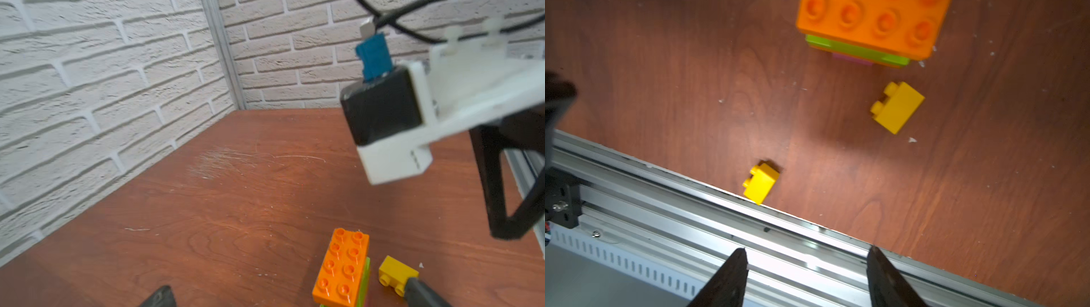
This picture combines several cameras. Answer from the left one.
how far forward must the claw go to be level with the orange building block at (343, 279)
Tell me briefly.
Roughly 6.3 cm.
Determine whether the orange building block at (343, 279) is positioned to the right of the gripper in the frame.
yes
